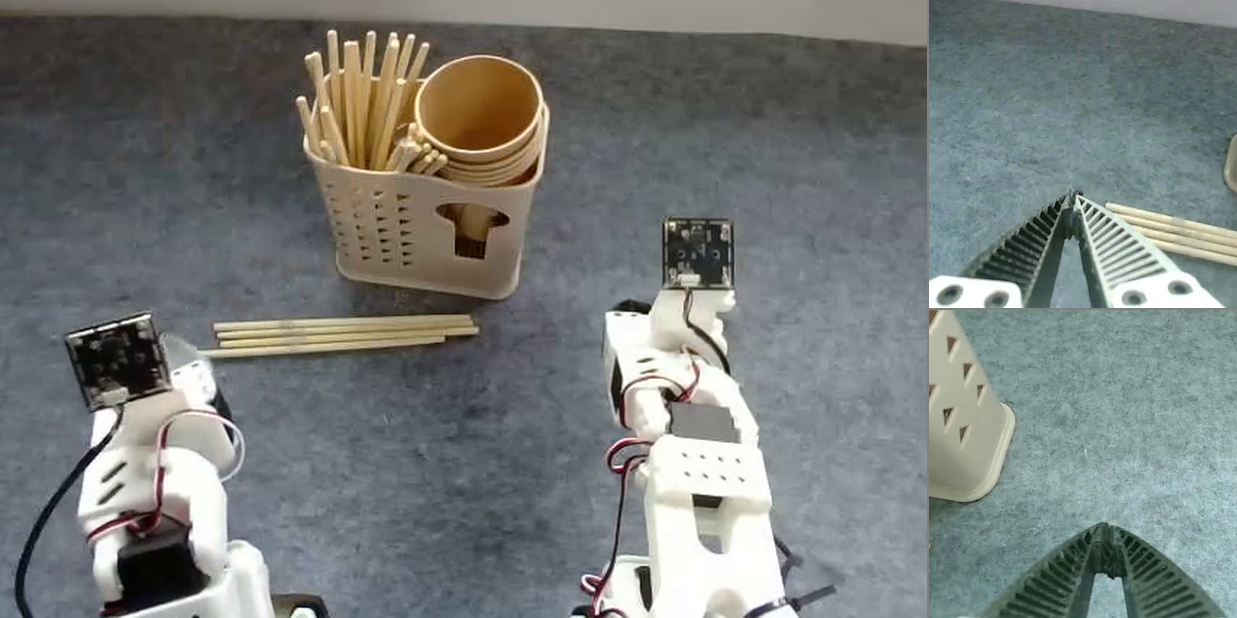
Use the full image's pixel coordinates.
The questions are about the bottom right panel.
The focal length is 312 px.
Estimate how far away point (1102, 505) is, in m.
0.193
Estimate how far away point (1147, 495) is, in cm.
19.6
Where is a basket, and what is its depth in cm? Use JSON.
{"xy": [948, 423], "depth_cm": 14.4}
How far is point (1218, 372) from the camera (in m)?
0.240
